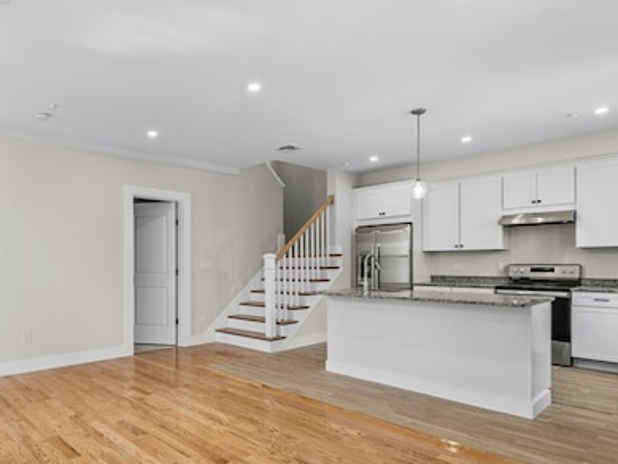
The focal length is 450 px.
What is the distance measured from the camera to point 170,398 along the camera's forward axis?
3700 mm

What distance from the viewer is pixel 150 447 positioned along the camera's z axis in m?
2.68

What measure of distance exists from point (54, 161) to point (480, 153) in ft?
17.5

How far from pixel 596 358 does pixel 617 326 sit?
0.39 metres

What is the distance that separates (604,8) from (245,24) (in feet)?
6.76

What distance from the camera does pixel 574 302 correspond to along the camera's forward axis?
5.42 meters

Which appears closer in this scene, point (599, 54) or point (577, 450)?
point (577, 450)

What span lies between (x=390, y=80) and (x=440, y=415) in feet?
8.64

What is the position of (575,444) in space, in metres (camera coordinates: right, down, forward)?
(1.67, 1.37, 3.14)

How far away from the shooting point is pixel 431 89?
4131 millimetres

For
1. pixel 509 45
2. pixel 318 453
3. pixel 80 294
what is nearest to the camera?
pixel 318 453

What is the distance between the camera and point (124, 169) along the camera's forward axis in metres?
5.44

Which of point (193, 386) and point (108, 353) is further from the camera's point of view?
point (108, 353)

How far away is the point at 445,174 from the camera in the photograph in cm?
682

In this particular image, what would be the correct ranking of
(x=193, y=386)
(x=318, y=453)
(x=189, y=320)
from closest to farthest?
1. (x=318, y=453)
2. (x=193, y=386)
3. (x=189, y=320)

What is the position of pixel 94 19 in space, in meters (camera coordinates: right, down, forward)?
(-1.28, -1.25, 2.61)

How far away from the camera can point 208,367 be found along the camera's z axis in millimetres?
4807

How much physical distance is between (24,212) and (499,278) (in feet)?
19.2

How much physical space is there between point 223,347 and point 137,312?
1.38 m

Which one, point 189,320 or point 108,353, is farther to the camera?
point 189,320

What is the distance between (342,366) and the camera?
4.65m

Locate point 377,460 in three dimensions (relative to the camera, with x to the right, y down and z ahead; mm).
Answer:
(394, 1377, 2726)

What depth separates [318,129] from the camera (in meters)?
5.10
